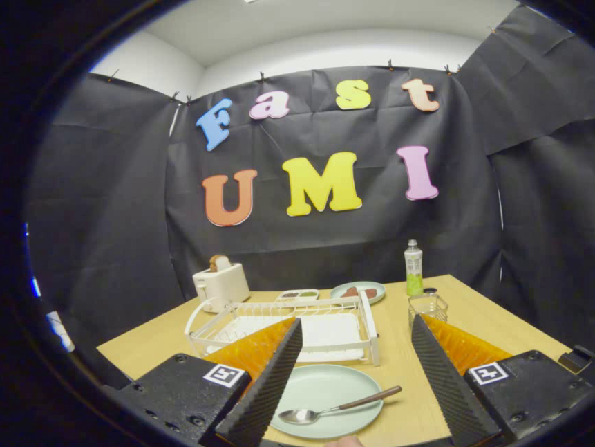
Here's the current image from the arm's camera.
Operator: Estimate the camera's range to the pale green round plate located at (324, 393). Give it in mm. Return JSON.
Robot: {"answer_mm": 251}
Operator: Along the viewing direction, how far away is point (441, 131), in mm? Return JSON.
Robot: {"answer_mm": 804}
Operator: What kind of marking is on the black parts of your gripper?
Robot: Black-and-white square tags
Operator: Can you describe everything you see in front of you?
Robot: A light wooden table holds a white dish rack, a toaster with bread in it, round plates, a bottle, a glass jar and a spoon. Black sheets cover the walls behind it, with large colourful letters spelling 'Fast UMI'. My two gripper fingers reach in from the lower left and right.
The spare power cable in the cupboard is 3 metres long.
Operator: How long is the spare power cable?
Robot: The spare power cable is 3 metres long.
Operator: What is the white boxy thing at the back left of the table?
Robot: A toaster
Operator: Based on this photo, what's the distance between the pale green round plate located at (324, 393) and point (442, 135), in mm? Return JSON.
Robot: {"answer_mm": 1156}
